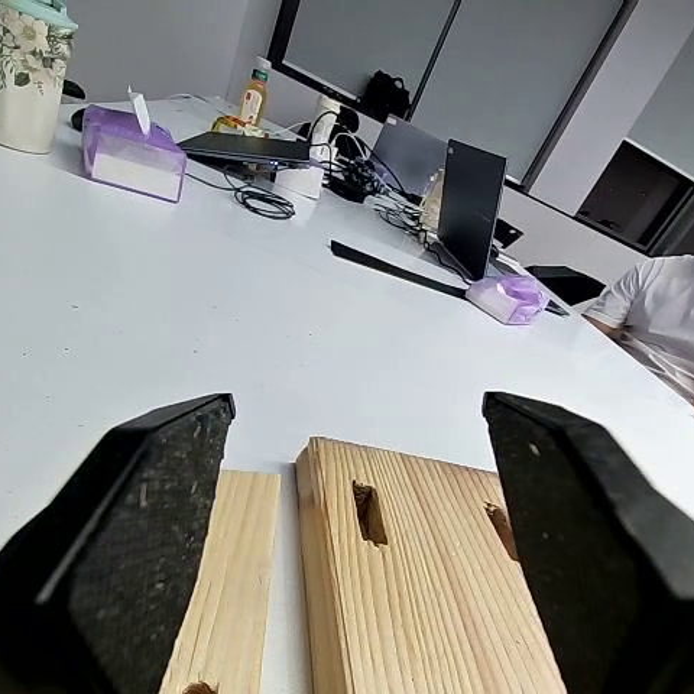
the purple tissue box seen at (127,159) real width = 69 millimetres.
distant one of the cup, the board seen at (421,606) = The cup.
